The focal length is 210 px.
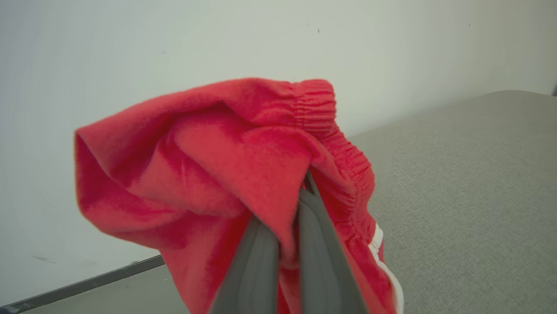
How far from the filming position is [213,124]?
95mm

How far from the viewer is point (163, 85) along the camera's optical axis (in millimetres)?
444

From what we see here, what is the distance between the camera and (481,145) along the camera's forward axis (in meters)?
0.348

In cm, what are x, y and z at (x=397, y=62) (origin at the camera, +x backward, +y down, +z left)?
(-53.0, -22.8, -29.0)

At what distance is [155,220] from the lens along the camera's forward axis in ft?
0.333

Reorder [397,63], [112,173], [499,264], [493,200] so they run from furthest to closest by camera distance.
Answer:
[397,63]
[493,200]
[499,264]
[112,173]

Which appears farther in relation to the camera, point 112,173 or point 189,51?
point 189,51

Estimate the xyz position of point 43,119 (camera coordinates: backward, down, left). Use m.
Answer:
(-0.418, -0.071, 0.480)

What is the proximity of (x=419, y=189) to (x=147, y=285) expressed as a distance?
2.432ft

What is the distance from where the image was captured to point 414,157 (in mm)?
355

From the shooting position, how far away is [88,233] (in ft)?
1.976

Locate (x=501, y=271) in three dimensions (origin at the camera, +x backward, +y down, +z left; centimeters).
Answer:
(-20.2, 11.5, -21.8)

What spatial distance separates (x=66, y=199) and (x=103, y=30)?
436 millimetres

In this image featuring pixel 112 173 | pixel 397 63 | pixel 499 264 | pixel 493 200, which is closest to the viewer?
pixel 112 173

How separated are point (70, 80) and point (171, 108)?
0.481 m

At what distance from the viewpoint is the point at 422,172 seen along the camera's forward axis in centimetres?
32.6

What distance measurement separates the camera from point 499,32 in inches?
21.09

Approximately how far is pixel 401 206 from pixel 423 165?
0.098m

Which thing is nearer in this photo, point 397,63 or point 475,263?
point 475,263

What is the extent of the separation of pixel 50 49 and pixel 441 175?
2.232 feet

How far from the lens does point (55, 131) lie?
0.437 metres

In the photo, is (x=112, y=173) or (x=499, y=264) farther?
(x=499, y=264)

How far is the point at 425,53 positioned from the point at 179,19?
22.15 inches
